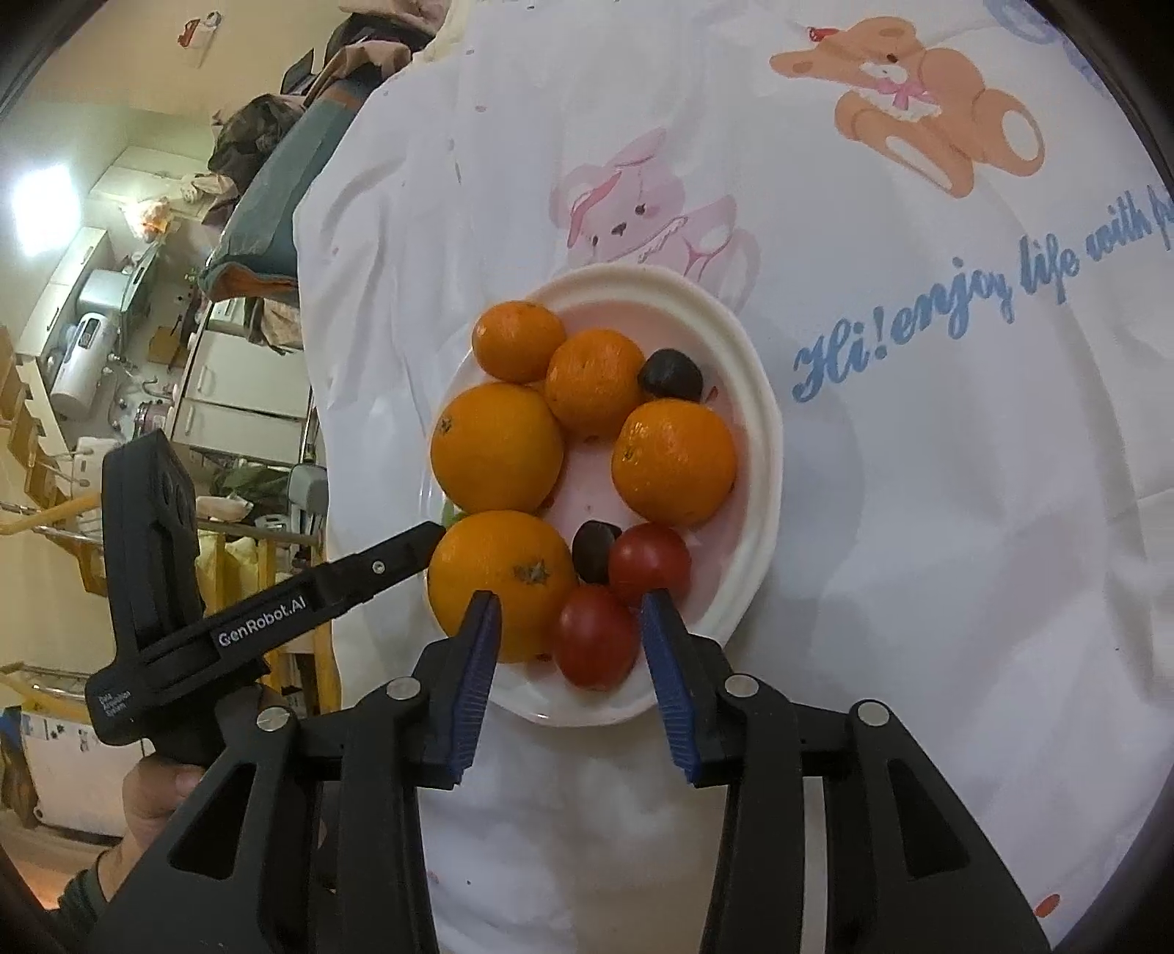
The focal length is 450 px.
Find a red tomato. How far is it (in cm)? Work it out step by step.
Location: (594, 637)
Edges: (558, 620), (636, 660)
Size in pixels = √((636 - 558)² + (660 - 620)²) = 88 px
Actual size ≈ 3.1 cm
Distance from the camera = focal length × actual size / size in pixels = 450 × 3.1 / 88 = 15.9 cm
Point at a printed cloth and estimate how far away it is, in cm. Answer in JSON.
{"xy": [918, 514], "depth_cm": 9.8}
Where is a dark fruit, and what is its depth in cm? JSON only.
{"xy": [592, 550], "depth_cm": 17.3}
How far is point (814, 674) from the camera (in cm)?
11.3
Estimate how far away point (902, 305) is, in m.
0.103
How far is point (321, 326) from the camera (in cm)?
39.0
